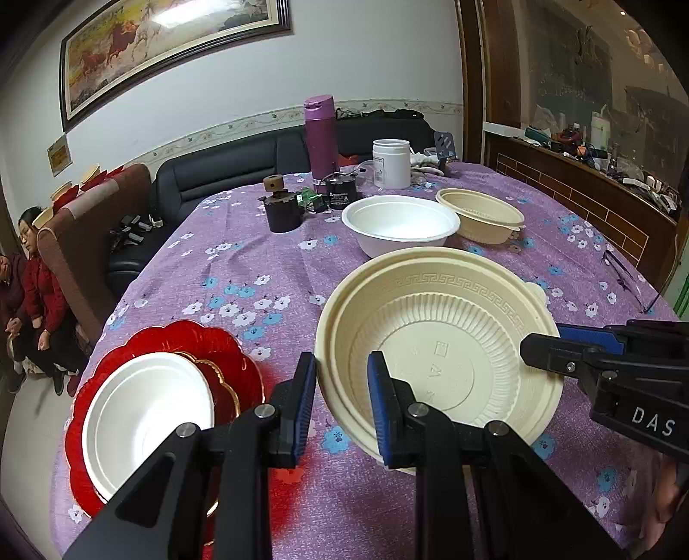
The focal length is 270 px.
<question>Let me know the depth of pixel column 510, row 100. Measure in cm. Digits only.</question>
<answer>103.6</answer>
<question>Let me know the depth of pixel column 209, row 111. Measure in cm. Digits only.</question>
<answer>126.3</answer>
<question>Let me know the depth of pixel column 195, row 259. Measure in cm. Digits only.</question>
<answer>37.8</answer>
<question>Let me know the depth of pixel column 340, row 303. Measure in cm. Digits only.</question>
<answer>15.5</answer>
